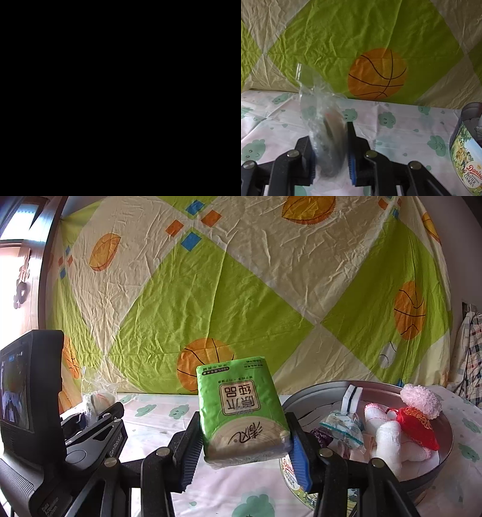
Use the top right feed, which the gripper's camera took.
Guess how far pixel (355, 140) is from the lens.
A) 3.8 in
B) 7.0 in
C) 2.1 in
A
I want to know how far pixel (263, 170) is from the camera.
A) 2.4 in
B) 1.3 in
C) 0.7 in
A
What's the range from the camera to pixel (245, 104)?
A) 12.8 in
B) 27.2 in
A
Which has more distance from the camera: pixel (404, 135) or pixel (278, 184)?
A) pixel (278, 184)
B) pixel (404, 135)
B
